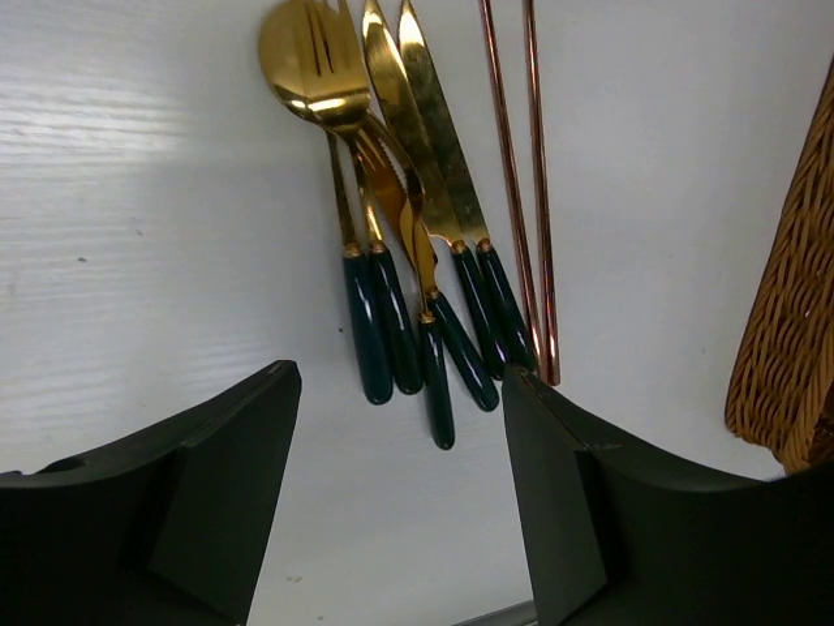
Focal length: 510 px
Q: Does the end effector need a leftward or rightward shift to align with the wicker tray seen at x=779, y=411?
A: right
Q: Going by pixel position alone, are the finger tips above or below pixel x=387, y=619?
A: above
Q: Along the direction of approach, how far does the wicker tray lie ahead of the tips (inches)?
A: 3.4 in
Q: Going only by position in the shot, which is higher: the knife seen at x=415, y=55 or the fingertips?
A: the knife seen at x=415, y=55
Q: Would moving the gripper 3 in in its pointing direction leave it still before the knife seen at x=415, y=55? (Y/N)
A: Y
